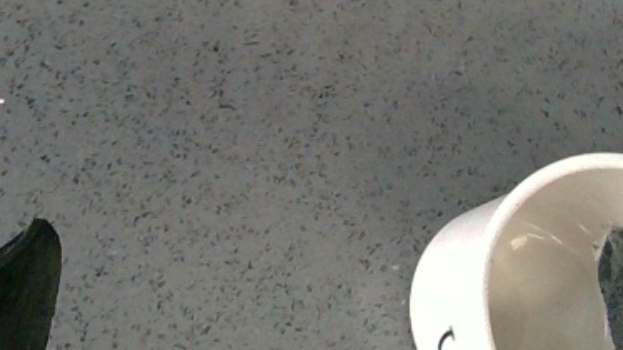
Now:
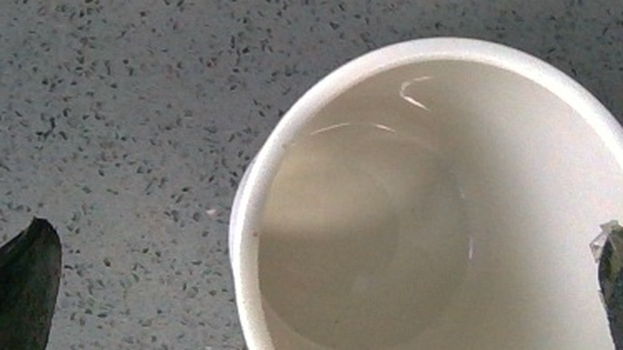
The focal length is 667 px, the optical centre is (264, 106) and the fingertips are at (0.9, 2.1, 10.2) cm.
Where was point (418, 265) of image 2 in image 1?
out of view
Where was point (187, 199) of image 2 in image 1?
[378, 253]
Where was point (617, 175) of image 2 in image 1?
out of view
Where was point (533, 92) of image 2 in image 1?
out of view
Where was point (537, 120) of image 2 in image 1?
out of view
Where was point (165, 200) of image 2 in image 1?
[361, 250]
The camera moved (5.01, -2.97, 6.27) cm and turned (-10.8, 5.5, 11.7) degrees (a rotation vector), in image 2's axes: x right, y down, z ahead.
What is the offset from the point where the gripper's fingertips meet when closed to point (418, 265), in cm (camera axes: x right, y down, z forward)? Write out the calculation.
In image 1: out of view, so can't triangulate
Estimated depth: about 21.5 cm
Right of the camera = (x - centre x) * depth / focal length = (418 - 264) * 21.5 / 667 = 5.0 cm
Down from the camera = (y - centre y) * depth / focal length = (265 - 106) * 21.5 / 667 = 5.1 cm
From the fingertips = (right, down, depth) - fingertips = (5.0, 5.1, 21.5) - (0.9, 2.1, 10.2) = (4.1, 3.0, 11.3) cm
Between the fingers? no
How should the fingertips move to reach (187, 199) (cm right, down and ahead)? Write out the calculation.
In image 1: (378, 253)
Lens distortion: small
Without the rotation = (378, 253) rotated by (10.8, -5.5, -11.7) degrees = (325, 106)
Shift in x = 325 - 187 = 138 px
Pixels from centre = 325 - 264 = 61 px
Depth = (focal length * move right - pixels from centre * move ahead) / shift = (667 * 5.01 - 61 * 6.27) / 138 = (3341.67 - 382.47) / 138 = 2959.2 / 138 = 21.4 cm
Right of the camera = (x - centre x) * depth / focal length = (187 - 264) * 21.4 / 667 = -2.5 cm
Down from the camera = (y - centre y) * depth / focal length = (199 - 106) * 21.4 / 667 = 3.0 cm
From the fingertips = (right, down, depth) - fingertips = (-2.5, 3.0, 21.4) - (0.9, 2.1, 10.2) = (-3.4, 0.9, 11.2) cm
Between the fingers? no
